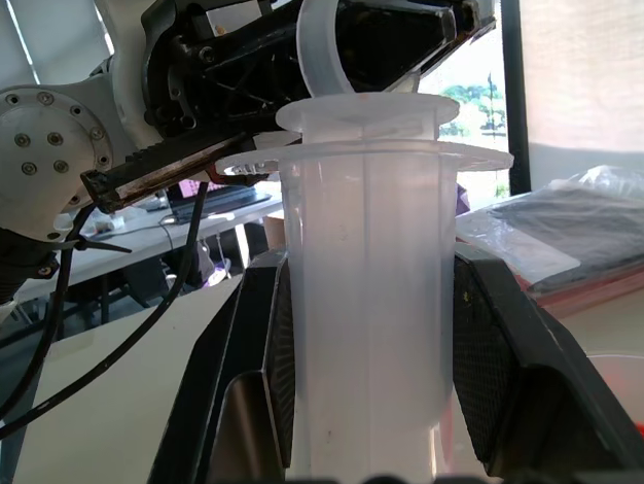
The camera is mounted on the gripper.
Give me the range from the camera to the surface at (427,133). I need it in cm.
8.2 cm.

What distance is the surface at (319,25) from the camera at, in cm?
8.3 cm.

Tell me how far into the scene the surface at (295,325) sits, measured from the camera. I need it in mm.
85 mm.

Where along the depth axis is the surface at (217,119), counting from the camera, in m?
0.123 m.

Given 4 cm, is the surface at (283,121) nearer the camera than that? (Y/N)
N.

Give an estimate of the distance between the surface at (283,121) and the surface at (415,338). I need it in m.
0.052 m.

